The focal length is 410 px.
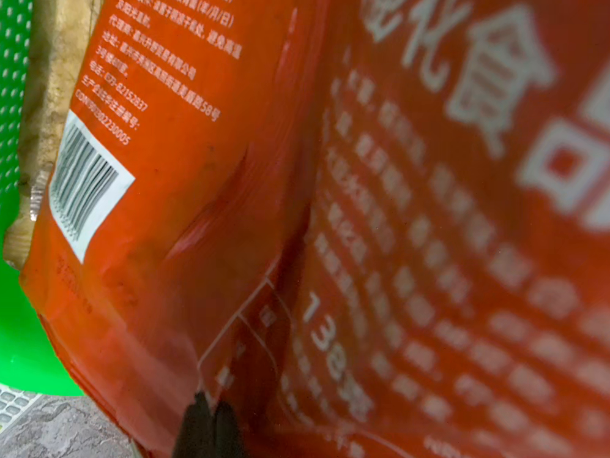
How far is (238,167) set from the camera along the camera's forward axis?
98 mm

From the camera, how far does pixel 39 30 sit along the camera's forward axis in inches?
5.56

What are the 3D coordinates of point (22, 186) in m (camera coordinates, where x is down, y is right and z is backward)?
(-0.018, -0.131, -0.168)

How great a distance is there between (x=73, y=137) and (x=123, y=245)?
43 mm

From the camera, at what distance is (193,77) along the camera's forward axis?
0.10 meters

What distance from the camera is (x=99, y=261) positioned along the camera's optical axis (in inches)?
4.33

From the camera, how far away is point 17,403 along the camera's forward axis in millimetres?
275

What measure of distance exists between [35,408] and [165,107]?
12.27 inches

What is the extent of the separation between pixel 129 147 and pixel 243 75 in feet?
0.13

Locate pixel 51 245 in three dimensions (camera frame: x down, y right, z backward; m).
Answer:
(0.006, -0.085, -0.124)

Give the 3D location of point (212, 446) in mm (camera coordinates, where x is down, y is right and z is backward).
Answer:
(38, -18, -79)

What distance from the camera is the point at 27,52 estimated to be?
0.465 ft

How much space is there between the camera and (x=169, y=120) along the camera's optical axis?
10.4cm

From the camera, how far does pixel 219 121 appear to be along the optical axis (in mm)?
99

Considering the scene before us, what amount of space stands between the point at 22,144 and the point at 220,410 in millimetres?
147

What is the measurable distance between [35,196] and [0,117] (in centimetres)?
4.1

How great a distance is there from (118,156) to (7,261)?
0.10 metres

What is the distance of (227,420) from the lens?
86 millimetres
